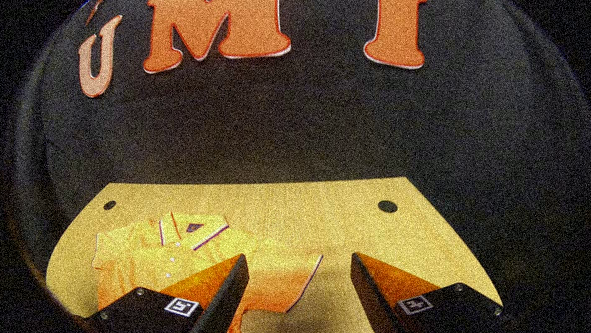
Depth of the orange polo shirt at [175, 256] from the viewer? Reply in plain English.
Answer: Seen from the camera, the orange polo shirt at [175, 256] lies at a depth of 30 cm.
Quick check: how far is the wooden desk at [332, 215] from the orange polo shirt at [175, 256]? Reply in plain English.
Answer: The segment joining the wooden desk at [332, 215] and the orange polo shirt at [175, 256] has a length of 35 cm.
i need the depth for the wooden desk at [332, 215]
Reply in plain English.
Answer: The z-distance from the camera to the wooden desk at [332, 215] is 43 cm.
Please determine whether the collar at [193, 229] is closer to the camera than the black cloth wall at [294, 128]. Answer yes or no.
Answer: Yes
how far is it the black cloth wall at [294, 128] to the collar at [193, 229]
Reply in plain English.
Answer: Going straight from the black cloth wall at [294, 128] to the collar at [193, 229] covers 36 cm.
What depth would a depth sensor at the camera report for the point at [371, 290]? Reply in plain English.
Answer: In camera coordinates, the point at [371, 290] has a depth of 9 cm.
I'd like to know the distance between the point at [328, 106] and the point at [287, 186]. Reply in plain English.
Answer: A string stretched from the point at [328, 106] to the point at [287, 186] would measure 26 cm.
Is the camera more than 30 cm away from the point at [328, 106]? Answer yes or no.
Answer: Yes
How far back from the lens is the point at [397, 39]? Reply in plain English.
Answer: The camera sees the point at [397, 39] at a depth of 31 cm.
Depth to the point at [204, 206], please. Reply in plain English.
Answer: The distance between the lens and the point at [204, 206] is 47 cm.
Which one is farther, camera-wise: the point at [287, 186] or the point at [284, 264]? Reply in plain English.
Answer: Between the point at [287, 186] and the point at [284, 264], the object deeper in the scene is the point at [287, 186].
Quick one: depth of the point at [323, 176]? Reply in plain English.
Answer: The depth of the point at [323, 176] is 56 cm.
